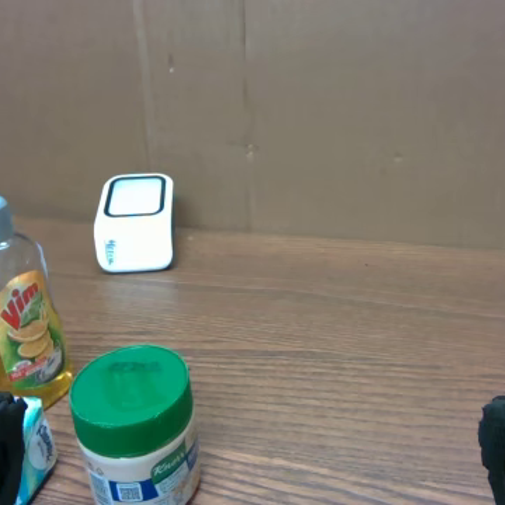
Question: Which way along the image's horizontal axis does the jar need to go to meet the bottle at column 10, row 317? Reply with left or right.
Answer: left

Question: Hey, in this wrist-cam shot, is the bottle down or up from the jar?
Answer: up

